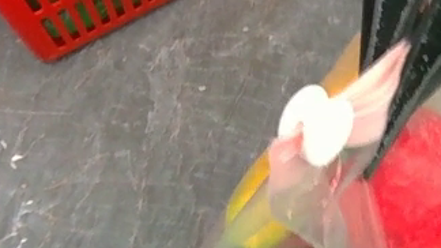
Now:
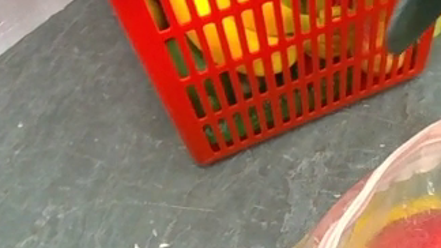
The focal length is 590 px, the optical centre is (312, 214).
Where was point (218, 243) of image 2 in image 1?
[78, 150]
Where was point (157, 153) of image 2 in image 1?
out of view
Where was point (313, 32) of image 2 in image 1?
out of view
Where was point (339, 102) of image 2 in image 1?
out of view
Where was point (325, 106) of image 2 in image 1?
out of view
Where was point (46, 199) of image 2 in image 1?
out of view
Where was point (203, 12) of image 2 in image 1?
out of view
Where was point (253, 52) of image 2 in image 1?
out of view
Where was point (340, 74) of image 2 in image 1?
out of view
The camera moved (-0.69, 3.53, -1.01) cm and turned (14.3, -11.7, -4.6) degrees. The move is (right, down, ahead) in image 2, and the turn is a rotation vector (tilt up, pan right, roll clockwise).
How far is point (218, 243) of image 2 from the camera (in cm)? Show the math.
Same point in image 1: (78, 150)
Lens distortion: small
With the camera's turn undone = (78, 150) rotated by (-14.3, 11.7, 4.6) degrees = (209, 285)
Shift in y = 285 - 243 = 42 px
Pixels from centre = 285 - 214 = 71 px
Depth = (focal length × move down - pixels from centre × move ahead) / shift = (590 × 3.53 - 71 × (-1.01)) / 42 = (2082.7 - (-71.71)) / 42 = 2154.41 / 42 = 51.3 cm
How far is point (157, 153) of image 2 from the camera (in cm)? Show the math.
Same point in image 1: out of view, so can't triangulate
Estimated depth ≈ 58.1 cm
